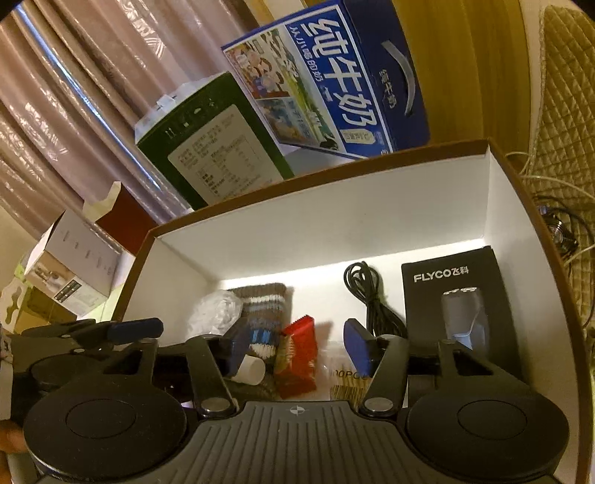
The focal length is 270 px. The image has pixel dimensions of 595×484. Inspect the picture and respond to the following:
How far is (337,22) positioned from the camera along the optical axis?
19.5 cm

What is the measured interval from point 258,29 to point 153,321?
1.194 feet

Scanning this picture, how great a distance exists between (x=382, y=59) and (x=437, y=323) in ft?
0.85

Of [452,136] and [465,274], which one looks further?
[452,136]

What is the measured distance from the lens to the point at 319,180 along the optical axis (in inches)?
8.04

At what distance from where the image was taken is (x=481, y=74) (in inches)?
15.19

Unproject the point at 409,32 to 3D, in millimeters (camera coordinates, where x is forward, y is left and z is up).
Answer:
(321, -189, 377)

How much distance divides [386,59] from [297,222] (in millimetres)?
204

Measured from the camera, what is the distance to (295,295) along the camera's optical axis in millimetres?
290

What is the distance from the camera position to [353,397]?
184 millimetres

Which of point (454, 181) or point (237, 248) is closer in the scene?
point (454, 181)

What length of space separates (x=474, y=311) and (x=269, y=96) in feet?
1.35

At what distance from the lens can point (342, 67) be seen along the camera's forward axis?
24.6 centimetres

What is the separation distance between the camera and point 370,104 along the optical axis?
0.874 ft

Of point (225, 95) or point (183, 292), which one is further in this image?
point (183, 292)

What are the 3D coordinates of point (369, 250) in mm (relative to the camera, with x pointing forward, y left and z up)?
(263, -69, 7)

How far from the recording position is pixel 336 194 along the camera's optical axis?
0.21m

